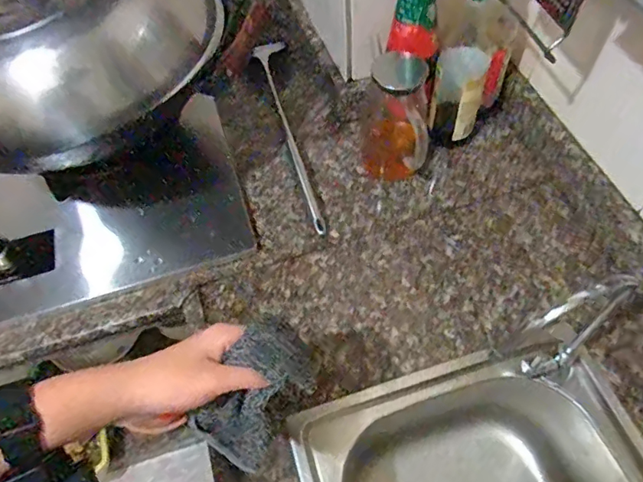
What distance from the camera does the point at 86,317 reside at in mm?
636

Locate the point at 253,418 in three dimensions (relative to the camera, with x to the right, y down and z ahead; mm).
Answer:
(-73, 191, 543)

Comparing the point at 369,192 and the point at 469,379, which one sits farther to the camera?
the point at 369,192

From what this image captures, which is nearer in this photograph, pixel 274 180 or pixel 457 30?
pixel 457 30

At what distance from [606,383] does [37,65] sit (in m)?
0.706

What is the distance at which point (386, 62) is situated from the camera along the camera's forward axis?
0.682m

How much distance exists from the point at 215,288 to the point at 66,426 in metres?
0.310

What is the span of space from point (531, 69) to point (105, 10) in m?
0.554

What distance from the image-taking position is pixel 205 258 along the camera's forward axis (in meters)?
0.657

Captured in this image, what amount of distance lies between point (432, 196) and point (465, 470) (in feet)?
1.227

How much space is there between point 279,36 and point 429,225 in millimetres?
420

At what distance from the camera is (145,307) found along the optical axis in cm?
64.1

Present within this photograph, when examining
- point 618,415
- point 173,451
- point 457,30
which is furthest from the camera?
point 173,451

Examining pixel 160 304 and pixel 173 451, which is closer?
pixel 160 304

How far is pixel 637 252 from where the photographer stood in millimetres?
585

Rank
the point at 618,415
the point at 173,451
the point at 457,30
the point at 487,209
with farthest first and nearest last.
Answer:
the point at 173,451, the point at 487,209, the point at 457,30, the point at 618,415

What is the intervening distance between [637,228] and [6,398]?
64.4 centimetres

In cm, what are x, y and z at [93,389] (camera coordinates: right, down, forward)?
(-15.8, 10.3, 34.7)

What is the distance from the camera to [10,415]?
330 mm

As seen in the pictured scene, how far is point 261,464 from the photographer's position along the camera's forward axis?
1.736 feet

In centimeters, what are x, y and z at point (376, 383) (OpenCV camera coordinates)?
(6.2, 16.1, 56.9)

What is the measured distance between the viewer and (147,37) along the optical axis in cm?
58.7

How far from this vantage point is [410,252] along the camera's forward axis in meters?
0.658
